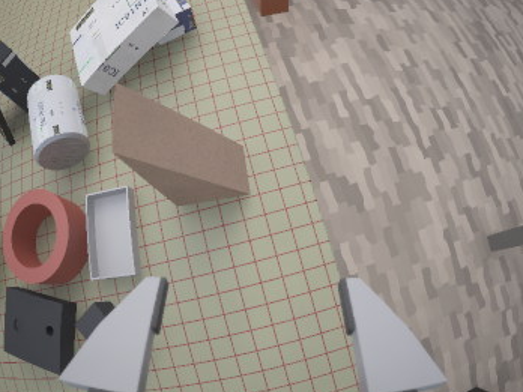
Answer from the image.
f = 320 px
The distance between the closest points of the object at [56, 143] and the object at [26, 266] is 3.1 centimetres.
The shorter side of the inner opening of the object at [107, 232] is 5.3 centimetres.
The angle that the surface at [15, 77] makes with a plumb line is 0°.
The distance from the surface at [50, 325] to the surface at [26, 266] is 7.3 centimetres.
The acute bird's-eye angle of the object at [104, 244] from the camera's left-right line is 80°.
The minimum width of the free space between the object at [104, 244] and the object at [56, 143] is 5.5 centimetres.
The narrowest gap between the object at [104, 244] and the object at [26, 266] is 0.6 centimetres.
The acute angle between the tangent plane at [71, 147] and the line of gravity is 0°.
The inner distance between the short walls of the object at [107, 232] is 9.6 centimetres.
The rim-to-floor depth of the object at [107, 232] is 1.7 centimetres.
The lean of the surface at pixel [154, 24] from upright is 1°.
